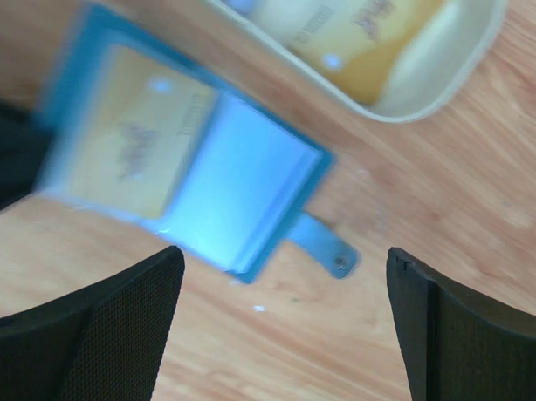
- Down or up: in the picture, where is the yellow card compared with the blue card holder at pixel (x=257, y=170)?
= up
- To get the blue card holder at pixel (x=257, y=170) over to the yellow card, would it have to go right or left in the image?
= left
